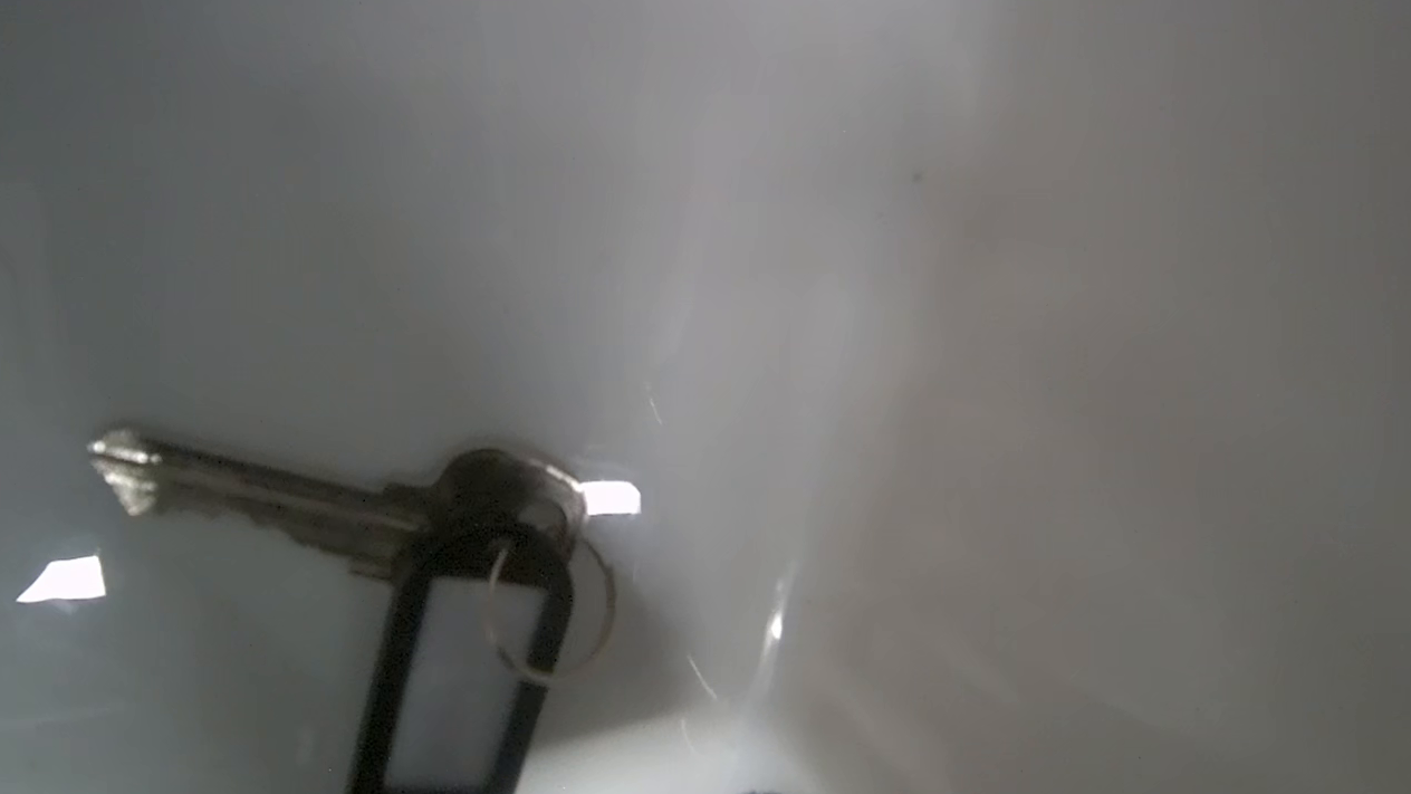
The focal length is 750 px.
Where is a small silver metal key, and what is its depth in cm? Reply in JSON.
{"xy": [493, 484], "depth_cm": 8.9}
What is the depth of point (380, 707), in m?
0.089
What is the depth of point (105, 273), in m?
0.070
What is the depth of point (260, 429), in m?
0.080
